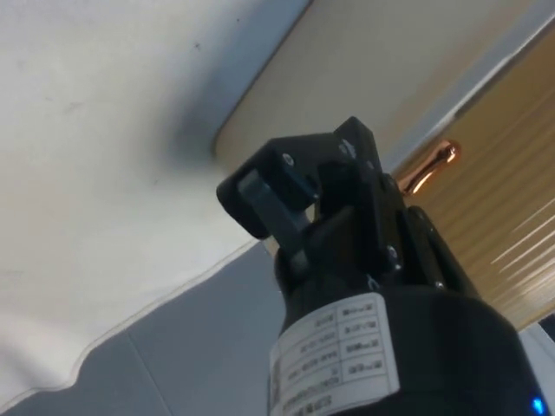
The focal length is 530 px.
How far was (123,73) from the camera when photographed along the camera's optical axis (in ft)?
1.06

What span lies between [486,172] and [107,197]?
0.921ft

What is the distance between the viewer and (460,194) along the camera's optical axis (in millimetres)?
321

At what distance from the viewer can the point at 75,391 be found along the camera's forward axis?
52.23 inches

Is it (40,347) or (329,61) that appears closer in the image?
(329,61)

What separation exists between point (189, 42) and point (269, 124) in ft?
0.29

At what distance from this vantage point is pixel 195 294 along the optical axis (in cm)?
136.4

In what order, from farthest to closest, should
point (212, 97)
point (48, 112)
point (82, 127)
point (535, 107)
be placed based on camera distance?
point (212, 97) → point (82, 127) → point (48, 112) → point (535, 107)

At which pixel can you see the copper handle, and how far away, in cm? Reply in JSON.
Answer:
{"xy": [431, 165], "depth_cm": 31.1}

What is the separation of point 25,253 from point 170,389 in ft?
3.22

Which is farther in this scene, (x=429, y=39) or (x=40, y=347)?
(x=40, y=347)

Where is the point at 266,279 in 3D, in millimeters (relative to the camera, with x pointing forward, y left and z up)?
(1353, 32, -160)

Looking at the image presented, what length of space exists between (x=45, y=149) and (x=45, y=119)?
0.03 metres

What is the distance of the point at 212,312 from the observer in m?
1.35

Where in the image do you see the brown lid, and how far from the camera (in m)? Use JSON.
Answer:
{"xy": [512, 217], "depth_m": 0.323}

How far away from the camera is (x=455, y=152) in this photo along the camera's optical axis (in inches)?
12.06

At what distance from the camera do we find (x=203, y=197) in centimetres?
51.1

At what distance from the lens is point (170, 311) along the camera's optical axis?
1359 mm

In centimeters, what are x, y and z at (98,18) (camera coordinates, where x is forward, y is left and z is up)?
(28.3, 9.6, 10.6)
